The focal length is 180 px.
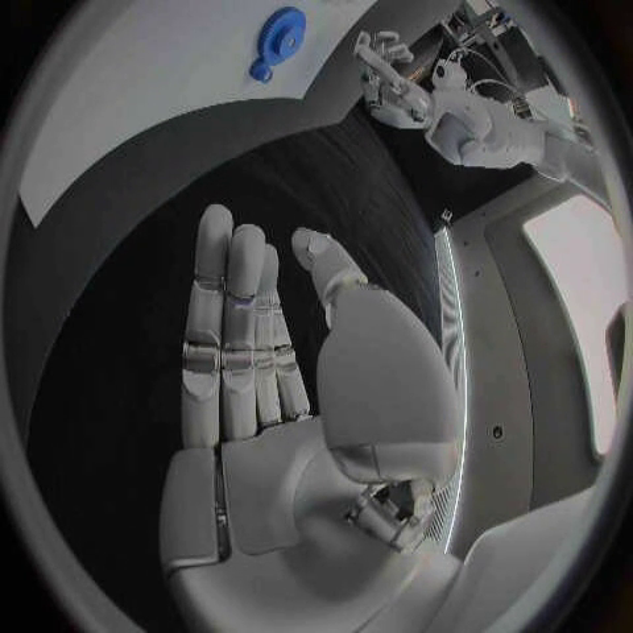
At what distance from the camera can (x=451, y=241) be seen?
2.017 metres

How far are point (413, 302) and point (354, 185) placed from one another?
2.851 feet

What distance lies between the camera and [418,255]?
162.0 centimetres

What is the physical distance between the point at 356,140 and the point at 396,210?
2.199 ft

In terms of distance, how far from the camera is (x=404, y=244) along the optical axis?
143.1 cm

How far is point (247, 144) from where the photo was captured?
0.245 meters

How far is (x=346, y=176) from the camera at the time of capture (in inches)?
42.69

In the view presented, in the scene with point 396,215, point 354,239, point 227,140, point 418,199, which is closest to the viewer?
point 227,140

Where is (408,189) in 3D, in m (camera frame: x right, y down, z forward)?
(1.321, -1.385, 1.986)

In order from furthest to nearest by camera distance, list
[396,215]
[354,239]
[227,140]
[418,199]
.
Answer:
[418,199] > [396,215] > [354,239] > [227,140]

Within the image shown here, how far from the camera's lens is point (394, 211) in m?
1.469

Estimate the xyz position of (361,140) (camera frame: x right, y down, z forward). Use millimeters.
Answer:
(519, -1437, 1442)

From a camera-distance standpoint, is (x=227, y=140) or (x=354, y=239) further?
(x=354, y=239)

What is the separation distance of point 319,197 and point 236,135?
75.3 centimetres

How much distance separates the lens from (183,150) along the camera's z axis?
14.3cm

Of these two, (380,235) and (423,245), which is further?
(423,245)

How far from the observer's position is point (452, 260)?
6.169 feet

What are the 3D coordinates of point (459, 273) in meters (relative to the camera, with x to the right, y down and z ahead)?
(1.816, -0.416, 1.713)

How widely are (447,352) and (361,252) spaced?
1306 millimetres

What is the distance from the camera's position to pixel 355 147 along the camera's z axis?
4.265 feet

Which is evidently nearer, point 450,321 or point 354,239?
point 354,239

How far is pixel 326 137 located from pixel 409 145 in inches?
64.37

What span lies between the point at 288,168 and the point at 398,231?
1.109m
